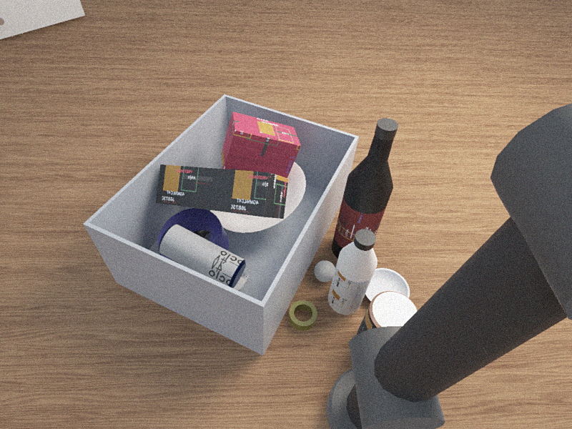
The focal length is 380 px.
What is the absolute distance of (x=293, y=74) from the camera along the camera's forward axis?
119.8cm

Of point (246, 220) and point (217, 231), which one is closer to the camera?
point (217, 231)

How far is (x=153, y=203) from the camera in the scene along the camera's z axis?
0.69m

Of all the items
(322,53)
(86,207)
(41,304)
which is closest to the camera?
(41,304)

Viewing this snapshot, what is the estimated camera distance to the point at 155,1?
4.984ft

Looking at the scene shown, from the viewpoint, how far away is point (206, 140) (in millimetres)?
787

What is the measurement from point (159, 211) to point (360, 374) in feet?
1.56

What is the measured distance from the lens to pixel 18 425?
0.53 m

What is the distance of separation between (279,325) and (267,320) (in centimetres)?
11.4

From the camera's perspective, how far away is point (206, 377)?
1.917 ft

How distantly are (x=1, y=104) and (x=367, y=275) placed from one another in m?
1.08

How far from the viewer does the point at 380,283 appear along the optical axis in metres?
0.70

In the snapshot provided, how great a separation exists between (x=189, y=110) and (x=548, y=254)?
0.98 m

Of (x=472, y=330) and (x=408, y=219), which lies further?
(x=408, y=219)

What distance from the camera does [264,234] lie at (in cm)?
76.8

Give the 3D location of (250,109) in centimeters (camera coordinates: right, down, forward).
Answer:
(-7.4, -22.0, 78.8)

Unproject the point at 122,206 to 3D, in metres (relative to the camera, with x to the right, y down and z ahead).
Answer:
(-0.267, -0.013, 0.614)
